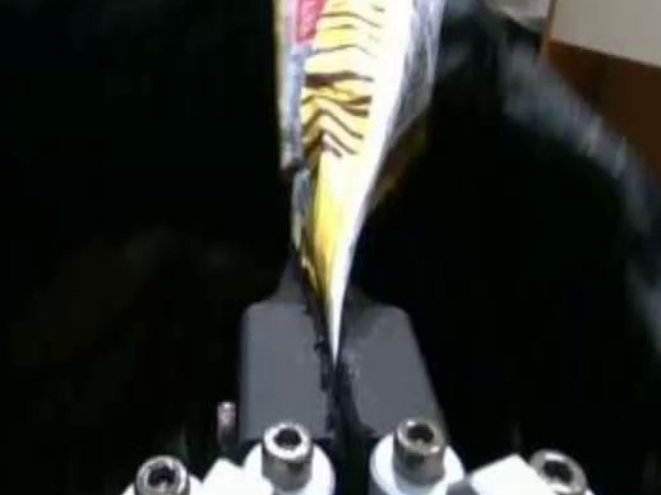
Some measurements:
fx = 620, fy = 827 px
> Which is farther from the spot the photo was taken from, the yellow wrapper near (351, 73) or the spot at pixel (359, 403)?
yellow wrapper near (351, 73)
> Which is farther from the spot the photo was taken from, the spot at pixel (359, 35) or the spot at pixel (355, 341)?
spot at pixel (359, 35)
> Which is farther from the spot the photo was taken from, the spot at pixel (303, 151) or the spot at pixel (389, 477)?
spot at pixel (303, 151)
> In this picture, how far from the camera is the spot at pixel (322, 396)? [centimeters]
10.5
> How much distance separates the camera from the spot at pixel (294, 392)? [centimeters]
10.4
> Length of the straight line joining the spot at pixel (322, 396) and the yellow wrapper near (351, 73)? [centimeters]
5.7
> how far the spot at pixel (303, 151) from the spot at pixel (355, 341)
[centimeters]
3.4
